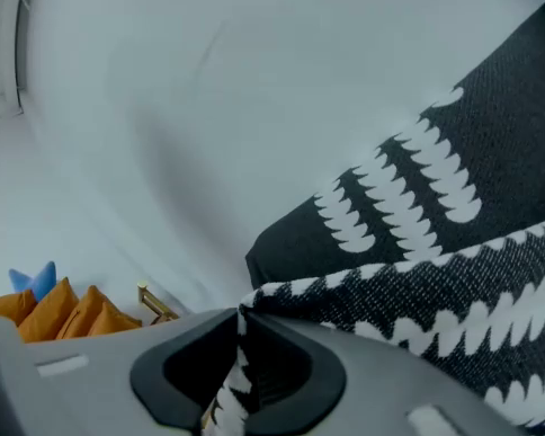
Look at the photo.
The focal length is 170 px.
Q1. distance from camera to the point at (150, 247)?
A1. 564 mm

Q2. I'd like to know how much farther the point at (114, 223) is than the point at (291, 151) from where the camera is.
A2. 325 mm

Q3. The point at (157, 161) closer than 100 mm to the lens? (Y/N)
A3. N

Q4. Along the viewing direction, how far away is the point at (137, 281)?
A4. 586 mm

Q5. Tell me the distance between the camera and the point at (287, 223).
A5. 284 mm

Q6. how far between the point at (150, 247) and the point at (287, 223)
A6. 591 mm

Q7. Estimate the distance that separates the point at (114, 223) and the point at (260, 168).
A7. 751 mm

